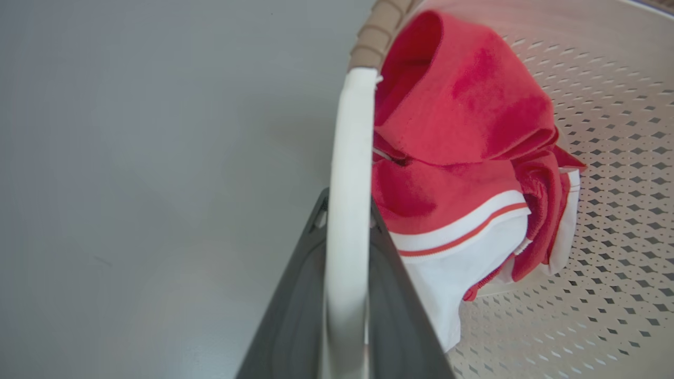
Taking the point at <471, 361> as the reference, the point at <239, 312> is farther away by 6.5 cm.
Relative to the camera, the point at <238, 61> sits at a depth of 25.7 cm.
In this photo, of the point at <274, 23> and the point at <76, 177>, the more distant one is the point at <274, 23>.
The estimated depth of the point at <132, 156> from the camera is 22.5 cm.
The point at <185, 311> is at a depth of 23.3 cm.
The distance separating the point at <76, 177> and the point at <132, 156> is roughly 4.7 cm.
